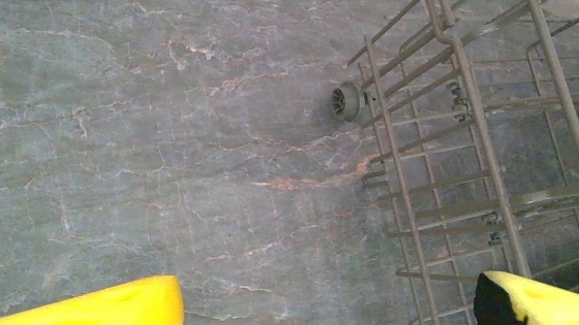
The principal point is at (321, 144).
Position of the small wheel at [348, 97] w.r.t. the fingertips, camera axes x right, y down, z forward, in millimeters.
[21, -73, 242]
